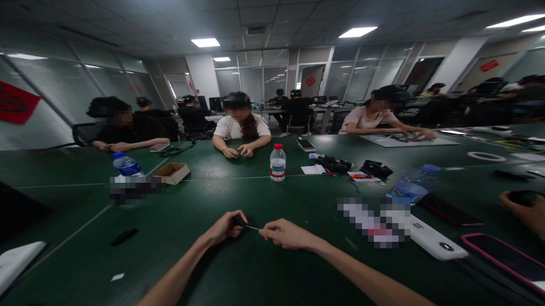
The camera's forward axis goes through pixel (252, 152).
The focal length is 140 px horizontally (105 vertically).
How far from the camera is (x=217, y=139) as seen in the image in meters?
1.049

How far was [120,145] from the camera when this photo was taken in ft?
3.696

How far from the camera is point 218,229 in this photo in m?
0.343

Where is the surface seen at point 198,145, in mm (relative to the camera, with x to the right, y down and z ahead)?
(-433, -74, 1086)

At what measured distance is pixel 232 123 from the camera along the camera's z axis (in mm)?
1142

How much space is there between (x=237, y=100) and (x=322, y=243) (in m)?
0.997

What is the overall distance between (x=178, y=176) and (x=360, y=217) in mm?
727

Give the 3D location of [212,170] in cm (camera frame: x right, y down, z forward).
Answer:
(-22.2, 13.2, 74.7)

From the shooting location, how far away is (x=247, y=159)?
85.4cm

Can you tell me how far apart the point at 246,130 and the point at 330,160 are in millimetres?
662

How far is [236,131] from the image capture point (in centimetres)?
115.6

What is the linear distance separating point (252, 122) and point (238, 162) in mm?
463

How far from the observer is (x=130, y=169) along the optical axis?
0.555 metres

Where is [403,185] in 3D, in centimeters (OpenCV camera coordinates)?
(49.3, 14.5, 44.5)

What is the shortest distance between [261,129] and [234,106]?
300 mm

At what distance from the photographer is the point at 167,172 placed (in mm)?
744

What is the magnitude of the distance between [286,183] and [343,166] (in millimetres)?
296

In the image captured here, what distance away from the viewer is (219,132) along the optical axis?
1114 millimetres
